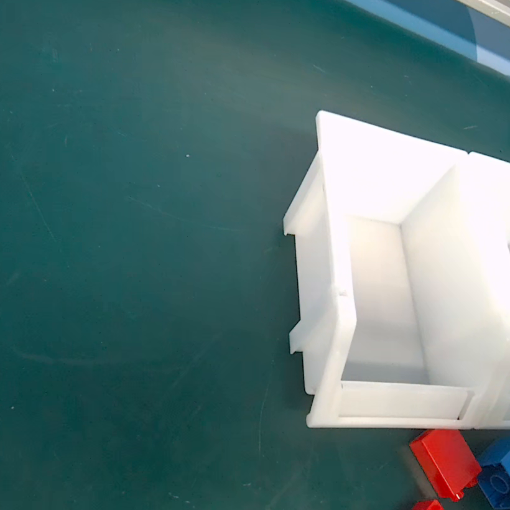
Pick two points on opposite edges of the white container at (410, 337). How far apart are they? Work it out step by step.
Physical span ≈ 18.0 cm
Edges: (400, 134), (415, 427)
Apparent span = √((415 - 400)² + (427 - 134)²) = 293 px
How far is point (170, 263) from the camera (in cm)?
27.3
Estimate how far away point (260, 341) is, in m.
0.274
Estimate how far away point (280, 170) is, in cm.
33.5
